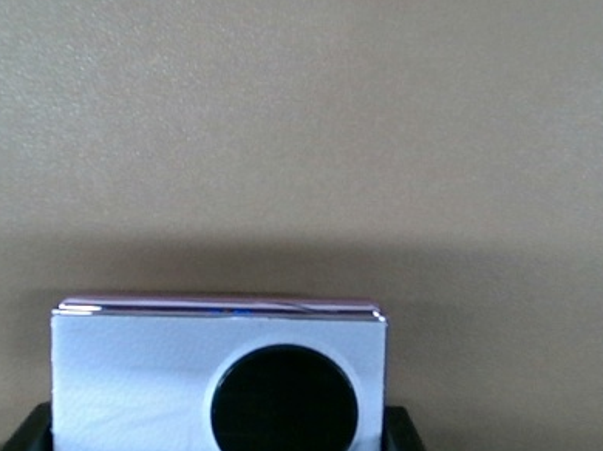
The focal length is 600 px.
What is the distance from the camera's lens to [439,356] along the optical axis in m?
0.157

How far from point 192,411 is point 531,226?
96 millimetres

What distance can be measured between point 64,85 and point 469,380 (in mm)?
125

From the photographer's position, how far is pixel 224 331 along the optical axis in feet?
0.425

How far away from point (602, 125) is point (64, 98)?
135mm

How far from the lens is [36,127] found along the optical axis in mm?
137

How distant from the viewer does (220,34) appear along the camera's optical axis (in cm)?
14.1

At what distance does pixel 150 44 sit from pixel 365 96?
54 mm

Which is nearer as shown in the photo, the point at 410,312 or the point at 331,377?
the point at 331,377

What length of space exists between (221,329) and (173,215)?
0.103 feet

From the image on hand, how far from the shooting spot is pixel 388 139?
150 millimetres

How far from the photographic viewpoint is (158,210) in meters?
0.142

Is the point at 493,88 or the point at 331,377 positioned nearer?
the point at 331,377

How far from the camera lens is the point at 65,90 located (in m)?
0.137

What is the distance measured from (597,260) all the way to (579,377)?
31 millimetres

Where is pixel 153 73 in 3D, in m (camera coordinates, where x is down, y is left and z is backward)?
(-0.036, 0.035, -0.139)

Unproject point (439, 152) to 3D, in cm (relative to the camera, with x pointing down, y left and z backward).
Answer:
(-1.9, -3.4, -15.2)

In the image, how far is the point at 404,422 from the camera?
14.4 centimetres

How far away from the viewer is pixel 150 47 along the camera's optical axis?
139mm

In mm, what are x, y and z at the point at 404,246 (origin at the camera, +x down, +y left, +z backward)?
(5, -25, -153)
